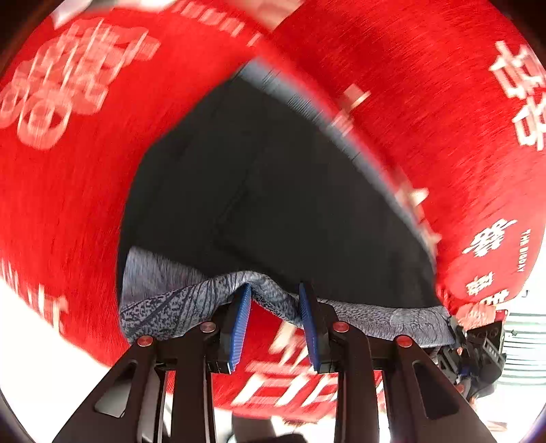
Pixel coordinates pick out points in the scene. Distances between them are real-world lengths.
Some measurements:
Could you work out the distance between the point at [386, 293] and the point at [275, 269]? 20.4 centimetres.
10 centimetres: is the point at [275, 269] farther than that from the camera? (yes/no) Yes.
Hey, which is nearer the camera, the point at [201, 160] or the point at [386, 293]? The point at [201, 160].
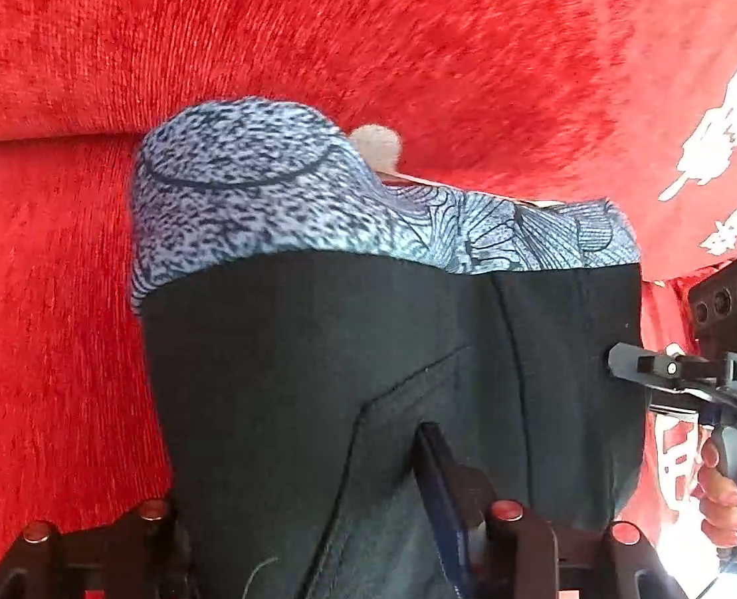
Could you work out the distance between the point at [657, 312] and the point at [496, 374]? 57.4 centimetres.
20 centimetres: is the point at [216, 15] farther than that from the camera? (yes/no) No.
Hey, which is nearer the camera, the point at [268, 475] or the point at [98, 270]? The point at [268, 475].
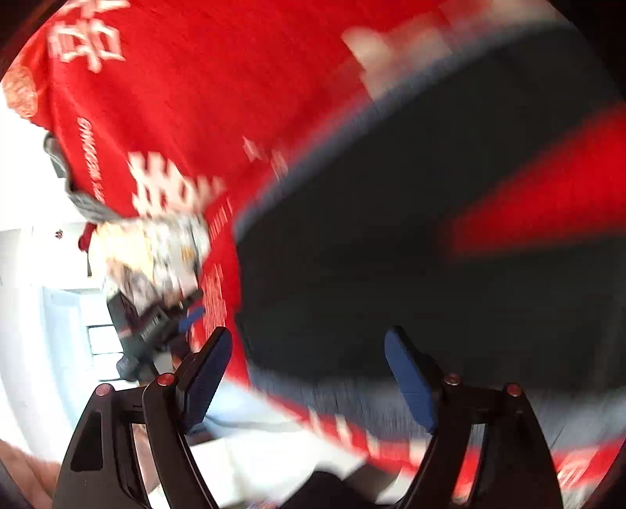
Could you work out the distance between the point at [267, 375] and the point at [126, 349]? 24.3 centimetres.
62 centimetres: is the point at [126, 349] farther than that from the camera? (yes/no) No.
Hey, which is nearer the camera, the point at [491, 317] or the point at [267, 375]? The point at [491, 317].
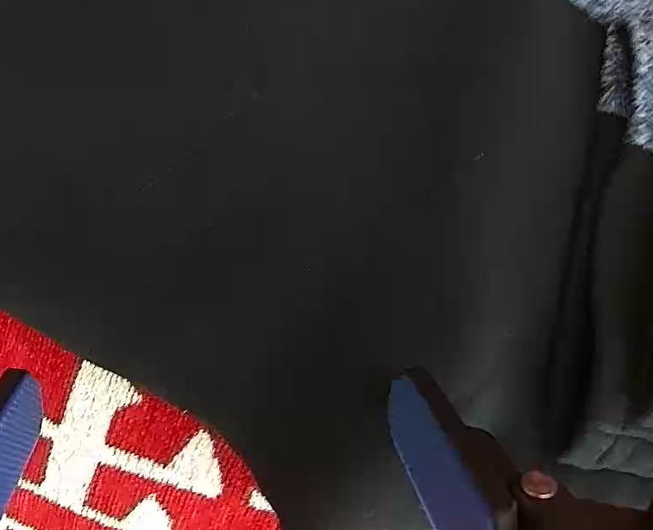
Could you work out the distance between the point at [75, 139] and the point at [149, 452]? 10.3 centimetres.
7.6 centimetres: is the point at [122, 323] farther than that from the camera? (yes/no) Yes.
